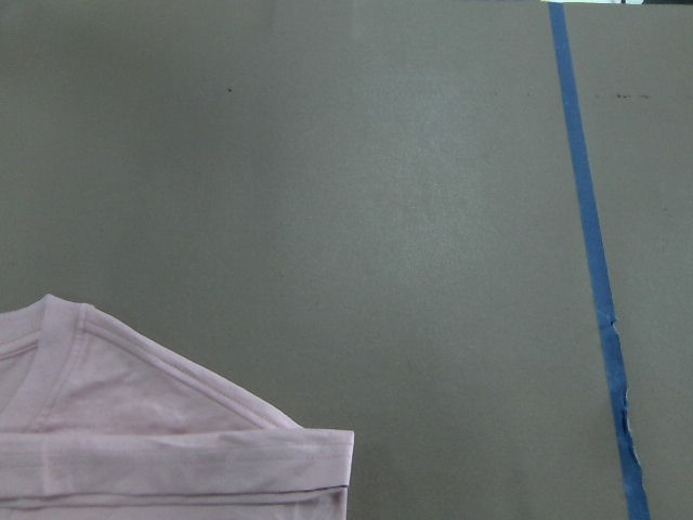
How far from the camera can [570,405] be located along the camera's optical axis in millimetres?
255

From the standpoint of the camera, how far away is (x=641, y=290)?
27.7 cm

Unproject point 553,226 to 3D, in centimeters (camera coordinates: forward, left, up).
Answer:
(28.9, -11.9, 1.8)

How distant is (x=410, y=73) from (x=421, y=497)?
249 mm

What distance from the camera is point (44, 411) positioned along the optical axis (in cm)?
24.6

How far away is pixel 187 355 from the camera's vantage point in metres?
0.26

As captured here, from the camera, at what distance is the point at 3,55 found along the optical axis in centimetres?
31.9

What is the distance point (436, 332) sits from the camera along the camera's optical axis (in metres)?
0.27

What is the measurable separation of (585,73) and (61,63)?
339 millimetres

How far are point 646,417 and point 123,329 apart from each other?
0.890 ft

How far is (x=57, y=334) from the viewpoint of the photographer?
0.26 meters

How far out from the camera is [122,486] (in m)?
0.23

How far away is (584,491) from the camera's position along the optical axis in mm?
241

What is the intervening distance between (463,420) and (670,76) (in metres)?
0.27

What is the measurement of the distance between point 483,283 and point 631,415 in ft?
0.32

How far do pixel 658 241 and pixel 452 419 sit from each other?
16.0 cm

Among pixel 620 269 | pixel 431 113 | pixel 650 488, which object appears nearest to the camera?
pixel 650 488

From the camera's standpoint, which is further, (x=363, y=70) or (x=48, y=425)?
(x=363, y=70)

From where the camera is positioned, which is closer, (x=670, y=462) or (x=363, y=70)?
(x=670, y=462)

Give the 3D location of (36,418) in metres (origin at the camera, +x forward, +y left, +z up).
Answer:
(0.245, 0.153, -0.079)

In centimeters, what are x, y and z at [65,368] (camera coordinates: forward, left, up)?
(25.3, 14.3, -5.6)

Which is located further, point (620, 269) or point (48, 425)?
point (620, 269)

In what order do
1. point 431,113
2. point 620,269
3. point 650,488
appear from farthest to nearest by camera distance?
point 431,113 → point 620,269 → point 650,488
